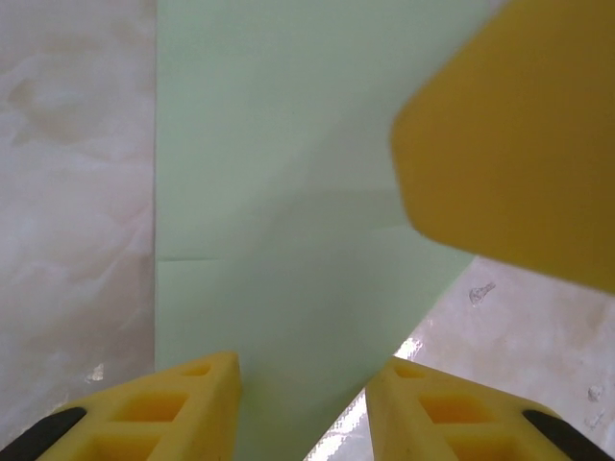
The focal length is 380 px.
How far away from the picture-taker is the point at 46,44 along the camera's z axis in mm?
113

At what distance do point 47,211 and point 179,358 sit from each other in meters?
0.06

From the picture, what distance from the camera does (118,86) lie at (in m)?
0.12

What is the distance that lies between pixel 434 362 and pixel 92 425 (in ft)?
0.38

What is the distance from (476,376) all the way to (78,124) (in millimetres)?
163

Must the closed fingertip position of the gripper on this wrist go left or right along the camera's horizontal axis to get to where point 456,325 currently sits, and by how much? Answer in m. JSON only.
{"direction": "right", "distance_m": 0.059}

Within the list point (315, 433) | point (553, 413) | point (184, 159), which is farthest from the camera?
point (184, 159)

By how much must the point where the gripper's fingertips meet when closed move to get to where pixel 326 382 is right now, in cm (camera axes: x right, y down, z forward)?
(0.6, 0.6, 0.8)

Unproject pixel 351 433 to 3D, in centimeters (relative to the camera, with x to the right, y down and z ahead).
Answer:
(1.7, 6.6, 12.4)

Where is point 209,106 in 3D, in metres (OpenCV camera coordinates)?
(-0.031, -0.043, 0.126)

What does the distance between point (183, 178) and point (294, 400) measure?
7.4 centimetres

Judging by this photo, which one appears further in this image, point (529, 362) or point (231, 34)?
point (529, 362)

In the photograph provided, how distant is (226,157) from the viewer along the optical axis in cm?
12.5

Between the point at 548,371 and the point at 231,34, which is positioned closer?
the point at 231,34

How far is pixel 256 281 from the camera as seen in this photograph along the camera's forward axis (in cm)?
11.5

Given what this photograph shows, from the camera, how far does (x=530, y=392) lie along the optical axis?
15.0 cm

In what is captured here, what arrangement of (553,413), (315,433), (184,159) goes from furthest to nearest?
(184,159) → (315,433) → (553,413)

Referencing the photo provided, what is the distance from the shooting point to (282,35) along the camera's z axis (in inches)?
5.36

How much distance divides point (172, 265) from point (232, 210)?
0.082ft

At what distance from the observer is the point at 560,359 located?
0.16 meters

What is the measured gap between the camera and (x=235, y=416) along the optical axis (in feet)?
0.29

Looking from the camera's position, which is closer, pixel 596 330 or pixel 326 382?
pixel 326 382

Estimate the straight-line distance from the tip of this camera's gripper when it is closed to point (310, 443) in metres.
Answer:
0.02

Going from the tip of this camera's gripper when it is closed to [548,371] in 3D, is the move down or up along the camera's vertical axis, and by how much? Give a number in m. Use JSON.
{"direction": "down", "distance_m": 0.023}

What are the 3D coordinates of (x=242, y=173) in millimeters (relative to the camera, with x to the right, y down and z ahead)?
(-19, -20, 125)

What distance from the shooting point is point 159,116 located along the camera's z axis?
12.0 centimetres

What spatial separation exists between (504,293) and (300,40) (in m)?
0.13
